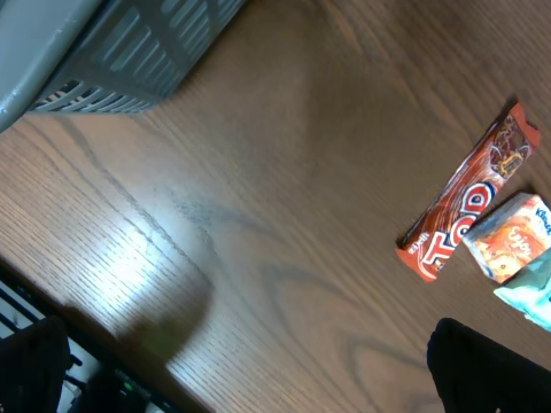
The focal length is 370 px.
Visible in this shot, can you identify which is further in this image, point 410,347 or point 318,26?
point 410,347

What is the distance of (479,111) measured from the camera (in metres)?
0.370

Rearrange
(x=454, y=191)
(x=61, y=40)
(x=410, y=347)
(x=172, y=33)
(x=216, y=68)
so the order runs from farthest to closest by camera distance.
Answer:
(x=410, y=347), (x=454, y=191), (x=216, y=68), (x=172, y=33), (x=61, y=40)

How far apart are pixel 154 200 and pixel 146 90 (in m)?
0.127

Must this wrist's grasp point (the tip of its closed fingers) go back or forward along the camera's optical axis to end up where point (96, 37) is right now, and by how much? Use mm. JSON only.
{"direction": "forward", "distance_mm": 51}

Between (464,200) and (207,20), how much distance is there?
0.896 ft

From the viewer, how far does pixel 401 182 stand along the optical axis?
1.221ft

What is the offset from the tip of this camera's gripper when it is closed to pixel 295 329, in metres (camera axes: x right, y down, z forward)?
(0.028, 0.092, 0.288)

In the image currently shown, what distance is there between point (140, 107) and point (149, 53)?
98 millimetres

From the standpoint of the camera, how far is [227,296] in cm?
37.3

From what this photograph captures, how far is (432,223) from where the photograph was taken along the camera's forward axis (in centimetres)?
36.2

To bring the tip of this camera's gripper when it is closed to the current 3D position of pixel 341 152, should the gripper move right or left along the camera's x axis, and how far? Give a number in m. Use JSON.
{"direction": "right", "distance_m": 0.071}

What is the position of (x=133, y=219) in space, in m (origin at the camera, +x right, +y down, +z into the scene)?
(-0.140, 0.013, 0.357)

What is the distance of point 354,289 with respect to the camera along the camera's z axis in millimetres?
381

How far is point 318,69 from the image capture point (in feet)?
1.159

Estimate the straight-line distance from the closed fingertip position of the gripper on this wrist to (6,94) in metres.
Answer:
0.101

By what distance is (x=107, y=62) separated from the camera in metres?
0.175

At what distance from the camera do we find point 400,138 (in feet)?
1.203

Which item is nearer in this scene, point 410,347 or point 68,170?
point 68,170

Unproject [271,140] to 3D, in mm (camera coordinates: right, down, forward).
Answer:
(-5, -63, 358)

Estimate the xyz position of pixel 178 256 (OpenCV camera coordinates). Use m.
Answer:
(-0.097, 0.050, 0.365)

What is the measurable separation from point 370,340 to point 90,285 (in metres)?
0.291

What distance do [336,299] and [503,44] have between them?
0.953 ft

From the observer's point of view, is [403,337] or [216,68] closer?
[216,68]

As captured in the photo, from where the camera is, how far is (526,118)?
373 millimetres

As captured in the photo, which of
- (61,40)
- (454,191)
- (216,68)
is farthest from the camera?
(454,191)

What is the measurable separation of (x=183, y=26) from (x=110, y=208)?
0.203 metres
